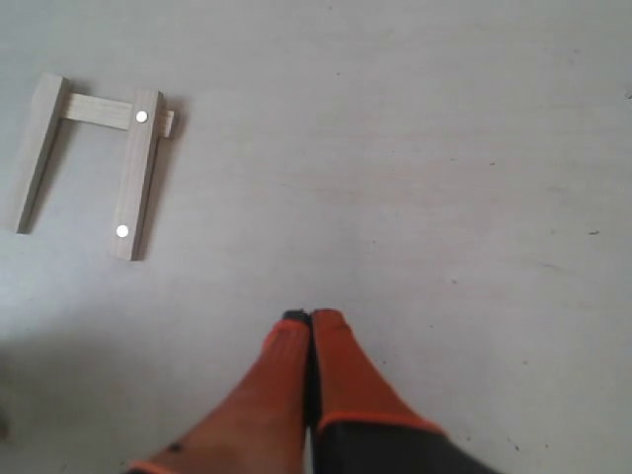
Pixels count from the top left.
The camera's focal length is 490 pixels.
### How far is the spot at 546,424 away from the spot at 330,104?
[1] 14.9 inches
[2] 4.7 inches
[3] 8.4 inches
3

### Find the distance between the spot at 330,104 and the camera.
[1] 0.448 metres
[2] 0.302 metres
2

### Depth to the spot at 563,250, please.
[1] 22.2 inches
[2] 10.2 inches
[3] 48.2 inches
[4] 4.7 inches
2

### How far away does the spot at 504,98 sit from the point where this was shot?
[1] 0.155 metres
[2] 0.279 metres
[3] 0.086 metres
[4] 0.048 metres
2

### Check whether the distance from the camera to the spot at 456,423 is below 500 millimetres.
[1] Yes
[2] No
1

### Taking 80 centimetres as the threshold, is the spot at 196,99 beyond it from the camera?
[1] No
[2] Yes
1

